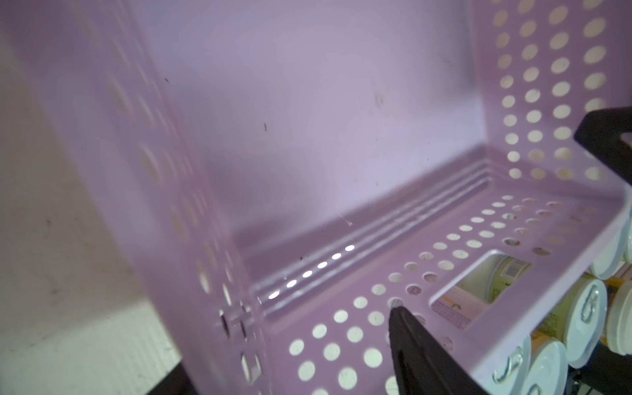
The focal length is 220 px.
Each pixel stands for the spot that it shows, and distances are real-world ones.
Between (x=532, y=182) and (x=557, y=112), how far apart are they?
0.178 feet

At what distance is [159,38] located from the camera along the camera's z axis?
101 mm

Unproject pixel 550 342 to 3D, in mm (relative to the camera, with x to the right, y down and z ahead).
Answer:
(176, 106, 167)

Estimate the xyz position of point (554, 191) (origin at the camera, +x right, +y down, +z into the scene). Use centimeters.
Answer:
(19.6, -0.1, 18.1)

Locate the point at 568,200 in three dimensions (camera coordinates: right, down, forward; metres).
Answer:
(0.196, 0.005, 0.172)

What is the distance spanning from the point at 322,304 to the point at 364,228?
0.06 metres

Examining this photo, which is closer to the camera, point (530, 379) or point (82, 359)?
point (82, 359)

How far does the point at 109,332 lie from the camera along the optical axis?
0.11 meters

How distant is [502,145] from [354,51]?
0.529 ft

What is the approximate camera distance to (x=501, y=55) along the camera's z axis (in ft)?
0.59

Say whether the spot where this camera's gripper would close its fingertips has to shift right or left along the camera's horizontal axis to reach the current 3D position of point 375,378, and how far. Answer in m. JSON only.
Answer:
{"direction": "right", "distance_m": 0.028}

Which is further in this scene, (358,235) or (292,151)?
(358,235)

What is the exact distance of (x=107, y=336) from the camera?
0.11m

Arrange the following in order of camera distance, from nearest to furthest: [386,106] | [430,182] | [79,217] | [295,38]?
[79,217]
[295,38]
[386,106]
[430,182]

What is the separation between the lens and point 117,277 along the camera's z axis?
0.349 feet

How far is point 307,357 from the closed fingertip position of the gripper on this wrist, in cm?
4.3

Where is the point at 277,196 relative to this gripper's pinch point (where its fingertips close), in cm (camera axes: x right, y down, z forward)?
(-2.4, -4.9, 3.6)

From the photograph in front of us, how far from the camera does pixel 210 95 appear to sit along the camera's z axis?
112 millimetres

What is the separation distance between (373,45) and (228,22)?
0.09 meters

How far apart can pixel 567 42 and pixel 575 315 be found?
198 mm

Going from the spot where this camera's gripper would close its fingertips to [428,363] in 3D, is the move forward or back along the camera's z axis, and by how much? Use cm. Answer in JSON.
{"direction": "back", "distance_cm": 3.0}

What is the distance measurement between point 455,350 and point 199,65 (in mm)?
177

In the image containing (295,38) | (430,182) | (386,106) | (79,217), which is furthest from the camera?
(430,182)

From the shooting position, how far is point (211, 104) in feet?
0.37

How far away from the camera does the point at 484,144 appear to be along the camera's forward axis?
0.20m

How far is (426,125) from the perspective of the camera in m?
0.17

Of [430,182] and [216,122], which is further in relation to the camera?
[430,182]
